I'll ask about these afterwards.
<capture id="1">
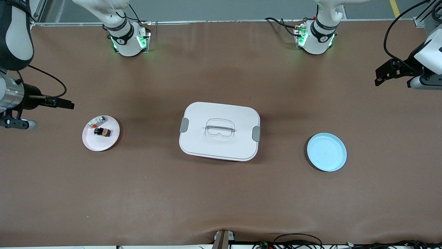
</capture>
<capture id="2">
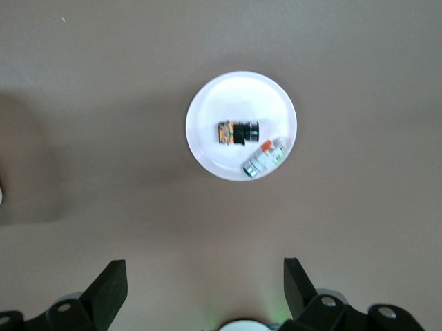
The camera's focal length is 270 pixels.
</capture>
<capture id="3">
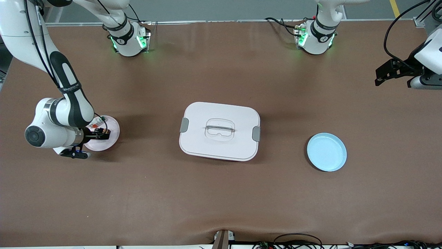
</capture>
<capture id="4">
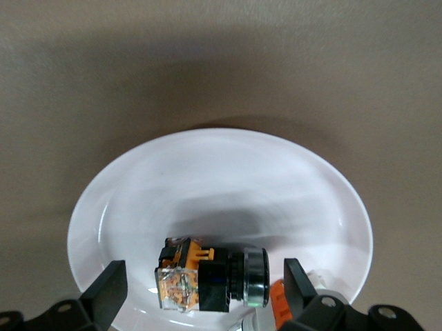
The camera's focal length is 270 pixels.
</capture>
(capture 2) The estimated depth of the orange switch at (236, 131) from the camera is 43.9 cm.
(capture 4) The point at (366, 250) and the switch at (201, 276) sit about 10.2 cm from each other.
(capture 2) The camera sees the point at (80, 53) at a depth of 41.8 cm.
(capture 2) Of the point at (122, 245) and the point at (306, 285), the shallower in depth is the point at (306, 285).
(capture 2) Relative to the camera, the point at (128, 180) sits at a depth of 49.9 cm.
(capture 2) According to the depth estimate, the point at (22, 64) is 42.5 cm from the camera.
